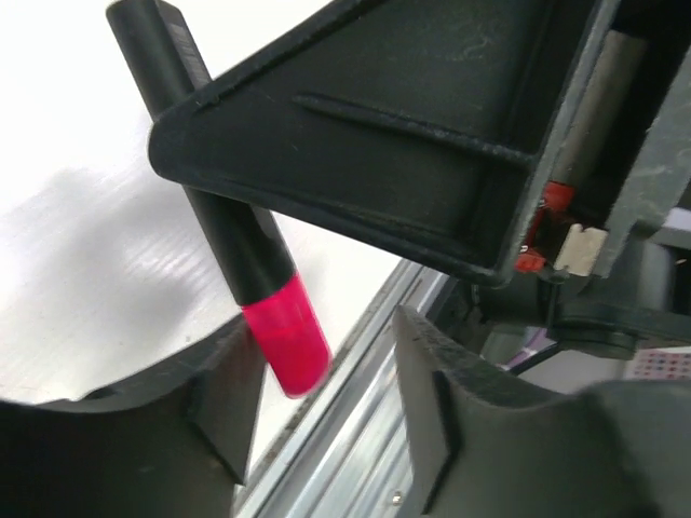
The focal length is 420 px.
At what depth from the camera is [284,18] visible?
0.232m

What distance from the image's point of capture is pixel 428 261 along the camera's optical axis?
0.083 m

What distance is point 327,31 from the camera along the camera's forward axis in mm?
80

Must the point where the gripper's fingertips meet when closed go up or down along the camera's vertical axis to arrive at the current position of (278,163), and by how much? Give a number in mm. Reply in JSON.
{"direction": "up", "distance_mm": 38}

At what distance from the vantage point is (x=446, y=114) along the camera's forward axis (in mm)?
81

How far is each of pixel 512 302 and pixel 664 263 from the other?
0.098 meters

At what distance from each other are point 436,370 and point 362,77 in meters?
0.060

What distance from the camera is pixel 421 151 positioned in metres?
0.083

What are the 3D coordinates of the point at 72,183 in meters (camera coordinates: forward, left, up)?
(0.170, 0.112, 0.033)

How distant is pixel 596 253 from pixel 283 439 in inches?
8.77

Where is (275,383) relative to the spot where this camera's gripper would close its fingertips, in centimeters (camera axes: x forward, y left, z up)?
(8.9, 3.5, -5.1)

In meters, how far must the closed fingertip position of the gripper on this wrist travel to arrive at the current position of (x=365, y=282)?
0.132

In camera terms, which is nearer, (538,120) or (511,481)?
(511,481)

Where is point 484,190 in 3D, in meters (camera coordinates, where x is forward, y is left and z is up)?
(0.083, -0.027, 0.015)

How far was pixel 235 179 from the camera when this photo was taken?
91mm

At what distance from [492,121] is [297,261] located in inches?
6.90

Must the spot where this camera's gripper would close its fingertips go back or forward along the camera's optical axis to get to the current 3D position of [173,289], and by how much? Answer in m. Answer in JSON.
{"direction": "forward", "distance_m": 0.049}

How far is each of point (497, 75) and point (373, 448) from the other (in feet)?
0.875

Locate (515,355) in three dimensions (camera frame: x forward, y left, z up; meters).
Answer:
(0.407, -0.161, -0.088)

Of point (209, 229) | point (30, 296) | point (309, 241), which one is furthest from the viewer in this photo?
point (309, 241)

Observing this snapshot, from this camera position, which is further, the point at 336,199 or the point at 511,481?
the point at 336,199

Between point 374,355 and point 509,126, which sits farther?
point 374,355

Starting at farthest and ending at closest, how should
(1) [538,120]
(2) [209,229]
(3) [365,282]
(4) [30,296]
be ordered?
(3) [365,282], (4) [30,296], (2) [209,229], (1) [538,120]

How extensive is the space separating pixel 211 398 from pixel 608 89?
0.096 m

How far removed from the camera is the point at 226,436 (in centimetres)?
9.4

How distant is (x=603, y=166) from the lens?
0.080 m

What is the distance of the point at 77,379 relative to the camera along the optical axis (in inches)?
6.83
